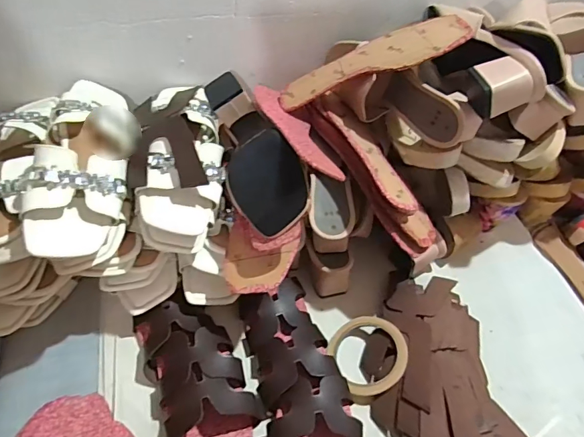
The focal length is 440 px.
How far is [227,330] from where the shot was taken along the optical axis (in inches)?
23.01

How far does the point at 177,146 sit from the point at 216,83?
132 millimetres

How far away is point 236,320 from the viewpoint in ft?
1.94

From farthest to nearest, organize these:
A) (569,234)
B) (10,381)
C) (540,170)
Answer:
(569,234) > (540,170) > (10,381)

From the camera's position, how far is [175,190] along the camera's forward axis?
486 mm

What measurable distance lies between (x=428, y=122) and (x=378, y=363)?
0.30m

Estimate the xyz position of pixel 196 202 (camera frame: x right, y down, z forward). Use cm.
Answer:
(-10.7, -1.8, 49.3)

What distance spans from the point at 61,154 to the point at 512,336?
60.5cm

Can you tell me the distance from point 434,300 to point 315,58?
38.7cm

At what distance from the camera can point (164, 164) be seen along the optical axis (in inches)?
19.27

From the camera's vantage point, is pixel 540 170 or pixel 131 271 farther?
pixel 540 170

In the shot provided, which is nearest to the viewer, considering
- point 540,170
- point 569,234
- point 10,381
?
point 10,381

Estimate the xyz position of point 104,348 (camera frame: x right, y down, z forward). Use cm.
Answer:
(-23.3, 16.1, 55.5)

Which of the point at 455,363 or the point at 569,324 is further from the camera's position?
the point at 569,324

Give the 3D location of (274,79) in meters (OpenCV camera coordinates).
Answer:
(-0.026, -0.210, 0.664)

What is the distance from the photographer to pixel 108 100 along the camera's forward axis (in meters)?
0.56

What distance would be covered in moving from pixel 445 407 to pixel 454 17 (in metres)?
0.46

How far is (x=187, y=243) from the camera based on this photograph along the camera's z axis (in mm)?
504

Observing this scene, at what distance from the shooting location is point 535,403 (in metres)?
0.56

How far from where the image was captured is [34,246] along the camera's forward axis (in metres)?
0.41

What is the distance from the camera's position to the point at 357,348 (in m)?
0.59

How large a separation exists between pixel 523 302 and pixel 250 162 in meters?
0.45

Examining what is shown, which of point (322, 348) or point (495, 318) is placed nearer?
point (322, 348)
